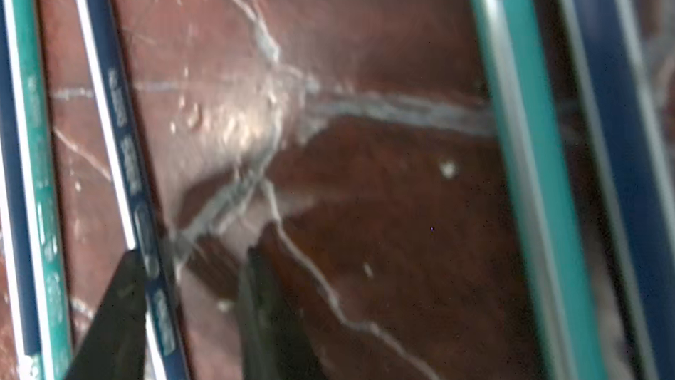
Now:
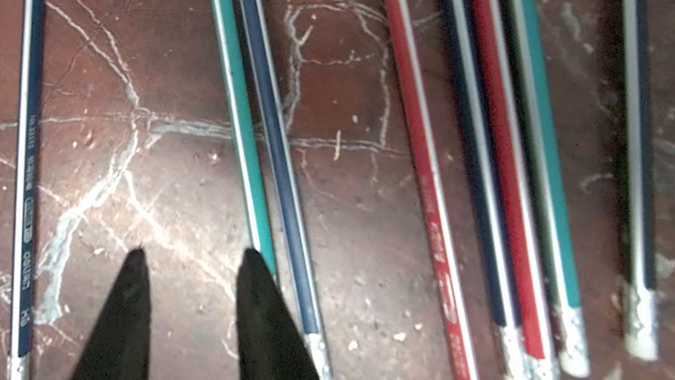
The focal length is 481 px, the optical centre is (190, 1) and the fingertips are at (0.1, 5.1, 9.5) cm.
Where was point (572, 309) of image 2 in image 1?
out of view
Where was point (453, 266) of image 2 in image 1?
out of view
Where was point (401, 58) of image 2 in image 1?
out of view
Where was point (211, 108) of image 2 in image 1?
[437, 69]
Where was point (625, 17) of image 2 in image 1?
out of view
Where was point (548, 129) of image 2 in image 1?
out of view
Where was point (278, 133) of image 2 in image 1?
[635, 125]
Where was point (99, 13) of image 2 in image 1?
out of view
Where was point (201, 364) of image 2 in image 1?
out of view
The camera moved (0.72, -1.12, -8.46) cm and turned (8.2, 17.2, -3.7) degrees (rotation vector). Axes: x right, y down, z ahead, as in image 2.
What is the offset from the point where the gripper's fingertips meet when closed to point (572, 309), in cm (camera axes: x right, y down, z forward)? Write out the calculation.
Match in image 1: out of view, so can't triangulate
Depth ≈ 14.2 cm
Right of the camera ≈ 11.3 cm
Down from the camera ≈ 8.5 cm
From the fingertips = (right, down, depth) - fingertips = (11.3, 8.5, 14.2) - (0.1, 5.1, 9.5) = (11.2, 3.4, 4.7) cm
Would closing now pinch that exact spot? no
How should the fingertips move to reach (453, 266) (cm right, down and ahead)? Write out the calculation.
Match in image 1: out of view, so can't triangulate
Depth ≈ 14.7 cm
Right of the camera ≈ 8.0 cm
Down from the camera ≈ 7.6 cm
From the fingertips = (right, down, depth) - fingertips = (8.0, 7.6, 14.7) - (0.1, 5.1, 9.5) = (7.9, 2.5, 5.2) cm
Would closing now pinch that exact spot? no
